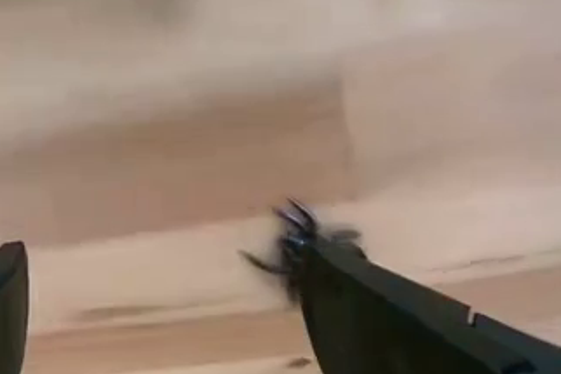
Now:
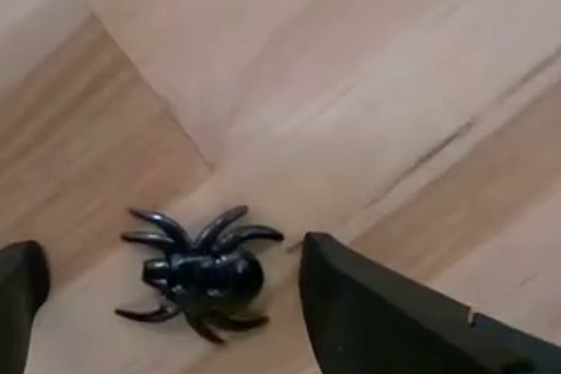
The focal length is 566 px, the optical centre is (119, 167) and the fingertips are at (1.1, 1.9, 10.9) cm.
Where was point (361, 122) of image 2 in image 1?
[462, 221]
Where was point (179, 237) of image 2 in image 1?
[311, 229]
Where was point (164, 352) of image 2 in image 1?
[254, 293]
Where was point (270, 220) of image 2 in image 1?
[368, 248]
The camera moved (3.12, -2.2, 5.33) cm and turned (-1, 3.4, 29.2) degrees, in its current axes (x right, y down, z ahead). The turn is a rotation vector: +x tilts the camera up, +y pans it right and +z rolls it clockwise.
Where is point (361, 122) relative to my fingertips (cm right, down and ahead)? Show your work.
Same point in image 1: (462, 221)
Lens distortion: small
Without the rotation = (462, 221) rotated by (1, -3.4, -29.2) degrees = (400, 50)
Parallax in y = 50 - 122 = -72 px
Pixels from centre = 50 - 167 = -117 px
Depth = (focal length * move down - pixels from centre * move ahead) / parallax = (566 * (-2.2) - (-117) * 5.33) / (-72) = (-1245.2 - (-623.61)) / (-72) = -621.59 / (-72) = 8.6 cm
Right of the camera = (x - centre x) * depth / focal length = (361 - 119) * 8.6 / 566 = 3.7 cm
Down from the camera = (y - centre y) * depth / focal length = (122 - 167) * 8.6 / 566 = -0.7 cm
Offset = (right, down, depth) - fingertips = (3.7, -0.7, 8.6) - (1.1, 1.9, 10.9) = (2.6, -2.6, -2.3) cm
If I closed now, would that point be between the fingertips? no
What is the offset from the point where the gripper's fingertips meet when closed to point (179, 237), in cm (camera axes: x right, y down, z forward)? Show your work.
Same point in image 1: (311, 229)
Lens distortion: small
Without the rotation = (311, 229) rotated by (1, -3.4, -29.2) degrees = (279, 127)
Parallax in y = 127 - 237 = -110 px
Pixels from centre = 127 - 167 = -40 px
Depth = (focal length * move down - pixels from centre * move ahead) / parallax = (566 * (-2.2) - (-40) * 5.33) / (-110) = (-1245.2 - (-213.2)) / (-110) = -1032 / (-110) = 9.4 cm
Right of the camera = (x - centre x) * depth / focal length = (179 - 119) * 9.4 / 566 = 1.0 cm
Down from the camera = (y - centre y) * depth / focal length = (237 - 167) * 9.4 / 566 = 1.2 cm
Offset = (right, down, depth) - fingertips = (1.0, 1.2, 9.4) - (1.1, 1.9, 10.9) = (-0.1, -0.7, -1.5) cm
If I closed now, would that point be between the fingertips? maybe
